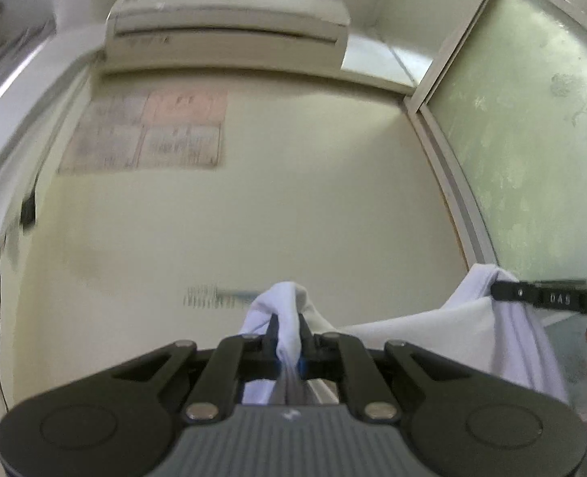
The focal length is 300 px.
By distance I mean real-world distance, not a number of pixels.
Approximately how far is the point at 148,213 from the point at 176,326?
311mm

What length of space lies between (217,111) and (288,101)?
0.28m

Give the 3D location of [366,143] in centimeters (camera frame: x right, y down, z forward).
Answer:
(27.2, -35.2, 105.1)

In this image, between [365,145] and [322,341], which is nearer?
[322,341]

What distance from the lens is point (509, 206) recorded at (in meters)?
0.77

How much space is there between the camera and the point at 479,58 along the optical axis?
0.85 m

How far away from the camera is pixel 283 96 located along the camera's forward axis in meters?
1.09

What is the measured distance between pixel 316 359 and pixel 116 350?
0.65 meters

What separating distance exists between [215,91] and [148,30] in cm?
46.2

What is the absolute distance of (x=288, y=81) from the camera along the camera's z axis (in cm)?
114.9

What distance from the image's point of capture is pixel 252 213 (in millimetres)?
795

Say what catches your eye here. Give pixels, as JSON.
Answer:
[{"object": "small white cotton garment", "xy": [425, 329]}]

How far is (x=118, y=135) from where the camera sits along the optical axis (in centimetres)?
83.7

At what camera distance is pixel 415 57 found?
4.430 ft

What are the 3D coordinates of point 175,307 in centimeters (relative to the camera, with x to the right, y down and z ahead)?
(-26.8, 15.5, 63.2)

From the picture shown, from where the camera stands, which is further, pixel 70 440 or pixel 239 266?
pixel 239 266

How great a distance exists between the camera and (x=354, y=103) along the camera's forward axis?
1169mm
